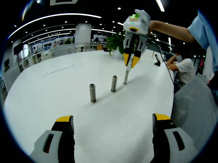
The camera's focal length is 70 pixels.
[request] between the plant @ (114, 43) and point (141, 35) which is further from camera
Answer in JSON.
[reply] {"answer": "plant @ (114, 43)"}
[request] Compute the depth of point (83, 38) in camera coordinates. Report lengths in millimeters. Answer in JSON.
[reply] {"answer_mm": 4248}
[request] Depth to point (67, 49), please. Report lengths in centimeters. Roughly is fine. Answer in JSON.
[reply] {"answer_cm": 106}
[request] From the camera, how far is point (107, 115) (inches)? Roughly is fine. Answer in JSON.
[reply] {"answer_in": 7}
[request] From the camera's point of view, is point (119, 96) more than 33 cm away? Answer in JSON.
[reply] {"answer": false}
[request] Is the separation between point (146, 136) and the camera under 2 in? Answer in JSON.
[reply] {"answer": false}
